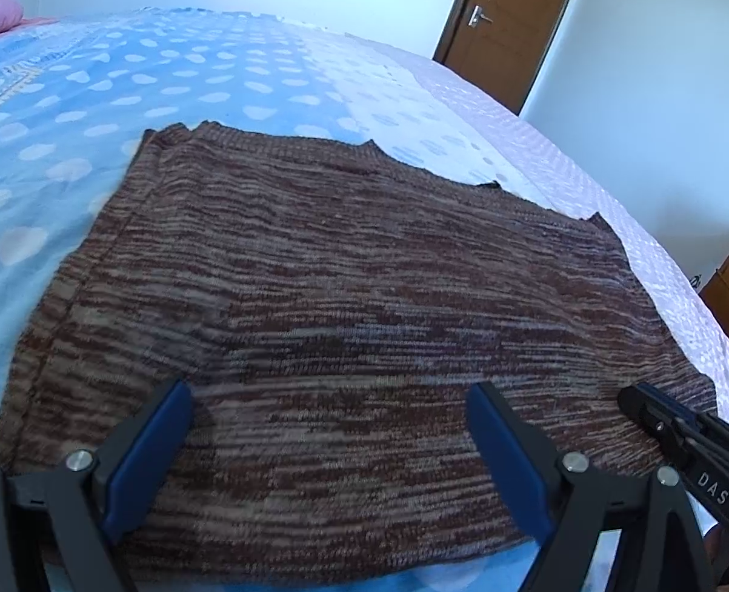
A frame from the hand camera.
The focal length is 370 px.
The point at 402,146 closer than 7 inches to the lens? Answer yes or no.
no
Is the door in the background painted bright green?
No, the door in the background is brown.
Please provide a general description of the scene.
A brown and grey knitted garment is spread out on a bed covered with blue fabric patterned with pale spots, beside a pale textured area. Dark gripper parts with blue pads are visible along the lower edge of the view. A brown door and light-coloured walls appear in the background.
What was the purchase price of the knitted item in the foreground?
The purchase price of the knitted item cannot be determined from this photo.
